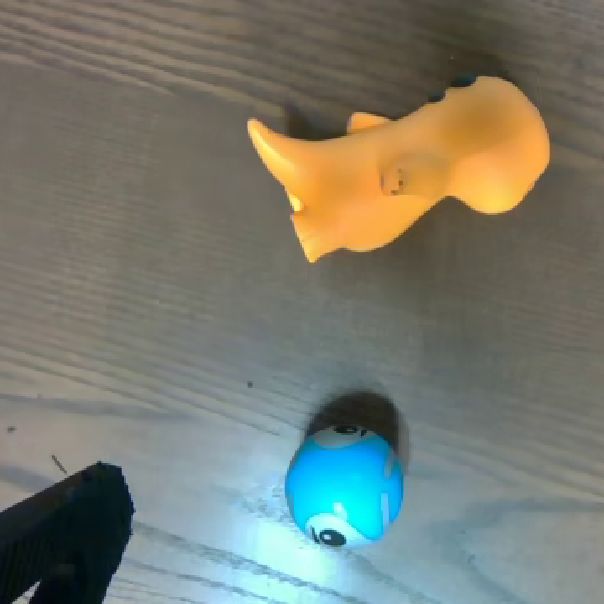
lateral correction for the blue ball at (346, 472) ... Left.
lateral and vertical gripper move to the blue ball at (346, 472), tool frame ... Left: 1.4 cm; down: 10.9 cm.
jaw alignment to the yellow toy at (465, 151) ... Right: 4.2 cm; up: 2.3 cm.
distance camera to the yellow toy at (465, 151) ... 25.9 cm.
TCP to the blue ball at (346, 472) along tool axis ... 12.1 cm.
